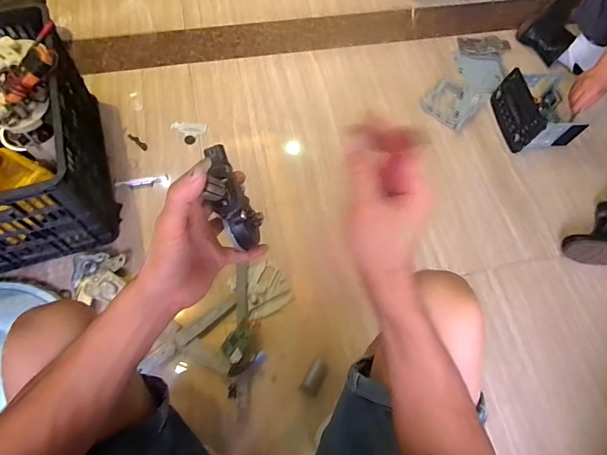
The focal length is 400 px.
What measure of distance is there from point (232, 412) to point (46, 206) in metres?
0.552

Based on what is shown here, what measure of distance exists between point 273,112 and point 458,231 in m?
0.600

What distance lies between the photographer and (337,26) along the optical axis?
1307 mm

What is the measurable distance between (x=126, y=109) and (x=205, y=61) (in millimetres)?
280

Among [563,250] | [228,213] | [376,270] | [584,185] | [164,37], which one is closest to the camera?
[376,270]

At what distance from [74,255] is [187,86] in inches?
22.80

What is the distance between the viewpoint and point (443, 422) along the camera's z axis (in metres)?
0.346

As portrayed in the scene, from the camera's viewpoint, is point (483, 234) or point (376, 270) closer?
point (376, 270)

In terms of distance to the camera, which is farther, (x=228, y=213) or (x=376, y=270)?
(x=228, y=213)

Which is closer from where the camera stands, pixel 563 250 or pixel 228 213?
pixel 228 213

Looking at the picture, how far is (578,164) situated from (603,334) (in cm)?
47.7

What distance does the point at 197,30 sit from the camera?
128.0cm

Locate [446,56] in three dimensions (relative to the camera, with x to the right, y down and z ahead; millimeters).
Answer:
(439, -525, 1223)

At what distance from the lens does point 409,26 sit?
134.8 centimetres

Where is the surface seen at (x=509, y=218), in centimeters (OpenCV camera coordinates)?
(53.4, -2.3, 103.6)

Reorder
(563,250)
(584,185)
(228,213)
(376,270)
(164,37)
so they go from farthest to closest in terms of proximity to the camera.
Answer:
(164,37)
(584,185)
(563,250)
(228,213)
(376,270)

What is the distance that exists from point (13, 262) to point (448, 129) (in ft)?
3.718

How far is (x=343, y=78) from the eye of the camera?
3.907 feet

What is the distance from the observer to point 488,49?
124.6 cm

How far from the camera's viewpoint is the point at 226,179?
1.349 ft

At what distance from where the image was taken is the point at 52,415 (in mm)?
343

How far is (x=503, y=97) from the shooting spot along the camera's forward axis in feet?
3.662

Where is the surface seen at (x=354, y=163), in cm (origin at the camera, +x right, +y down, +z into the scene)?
(4.0, -5.1, 31.5)
